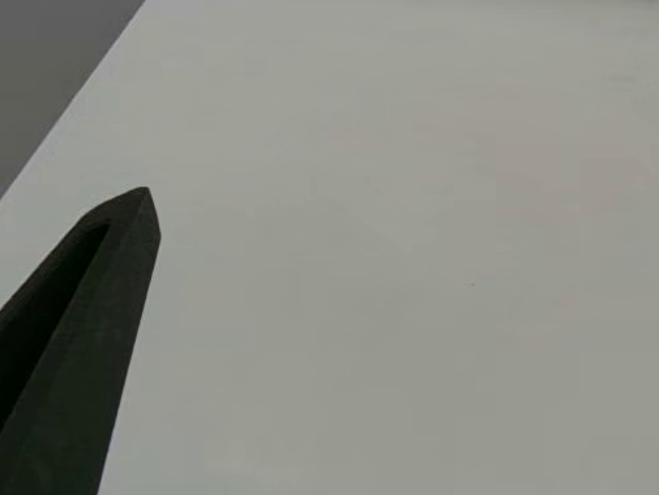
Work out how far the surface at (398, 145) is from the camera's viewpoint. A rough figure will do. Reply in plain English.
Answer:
The surface at (398, 145) is at a depth of 0.47 meters.
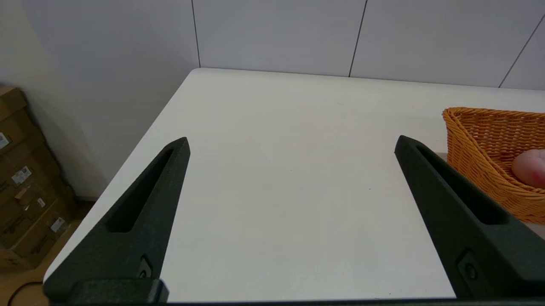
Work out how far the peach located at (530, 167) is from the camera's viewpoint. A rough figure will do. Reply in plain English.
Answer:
The peach located at (530, 167) is at a depth of 0.37 meters.
